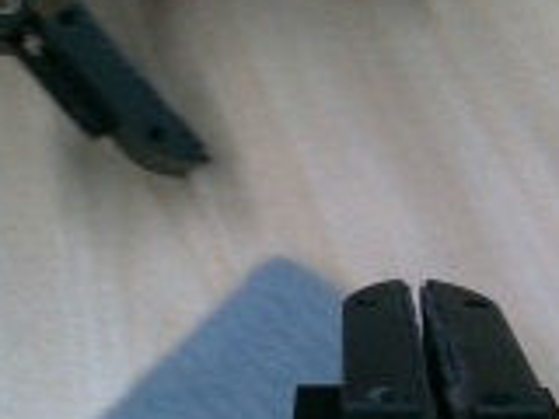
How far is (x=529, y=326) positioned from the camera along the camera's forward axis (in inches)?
5.68

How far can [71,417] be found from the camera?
0.504ft

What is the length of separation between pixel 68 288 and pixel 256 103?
0.063 meters

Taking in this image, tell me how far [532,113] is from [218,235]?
7.6cm

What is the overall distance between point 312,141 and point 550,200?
56mm

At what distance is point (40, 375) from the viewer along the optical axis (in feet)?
0.527

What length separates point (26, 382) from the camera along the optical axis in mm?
160

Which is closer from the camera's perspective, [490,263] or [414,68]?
[490,263]

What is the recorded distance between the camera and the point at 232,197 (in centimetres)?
17.6

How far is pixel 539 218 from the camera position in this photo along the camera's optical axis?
15.7 cm

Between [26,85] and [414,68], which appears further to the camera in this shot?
[26,85]

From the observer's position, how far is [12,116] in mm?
203

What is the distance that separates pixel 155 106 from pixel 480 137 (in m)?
0.072

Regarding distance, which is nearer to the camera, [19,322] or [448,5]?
[19,322]

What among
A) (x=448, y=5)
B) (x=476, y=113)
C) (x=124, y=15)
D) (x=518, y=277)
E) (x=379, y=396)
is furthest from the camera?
(x=124, y=15)

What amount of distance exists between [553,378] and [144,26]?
0.462 ft

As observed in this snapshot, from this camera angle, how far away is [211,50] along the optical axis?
0.203 m

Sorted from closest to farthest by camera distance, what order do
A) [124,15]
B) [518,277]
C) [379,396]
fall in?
[379,396] < [518,277] < [124,15]

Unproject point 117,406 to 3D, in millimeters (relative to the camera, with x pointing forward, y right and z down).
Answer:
(153, -33, 40)

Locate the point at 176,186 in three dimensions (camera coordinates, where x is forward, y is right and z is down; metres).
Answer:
(0.181, -0.024, -0.005)

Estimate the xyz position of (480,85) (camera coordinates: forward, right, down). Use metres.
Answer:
(0.179, 0.048, -0.029)

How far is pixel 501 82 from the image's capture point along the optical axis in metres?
0.179

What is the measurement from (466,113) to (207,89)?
65mm
